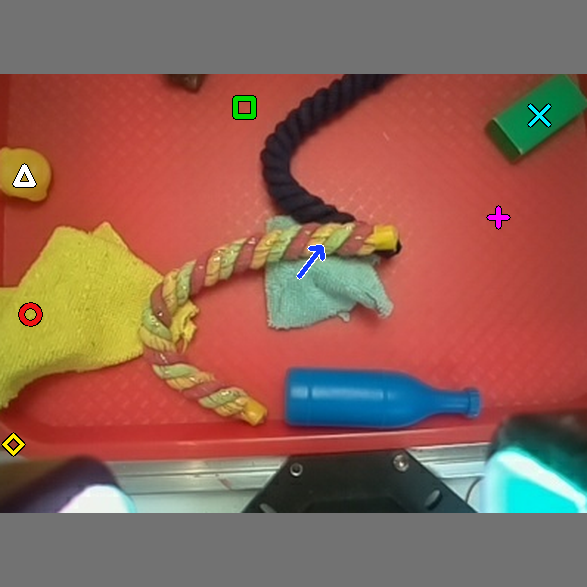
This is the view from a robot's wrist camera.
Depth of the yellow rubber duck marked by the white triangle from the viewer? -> approx. 31.1 centimetres
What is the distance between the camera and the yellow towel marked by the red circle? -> approx. 29.0 centimetres
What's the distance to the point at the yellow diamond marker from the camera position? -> approx. 28.6 centimetres
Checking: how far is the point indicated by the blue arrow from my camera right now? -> approx. 29.0 centimetres
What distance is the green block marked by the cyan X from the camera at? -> approx. 30.1 centimetres
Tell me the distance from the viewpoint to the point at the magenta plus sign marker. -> approx. 30.7 centimetres
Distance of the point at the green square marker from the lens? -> approx. 32.5 centimetres
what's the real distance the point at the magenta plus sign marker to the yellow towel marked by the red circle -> approx. 29.6 centimetres
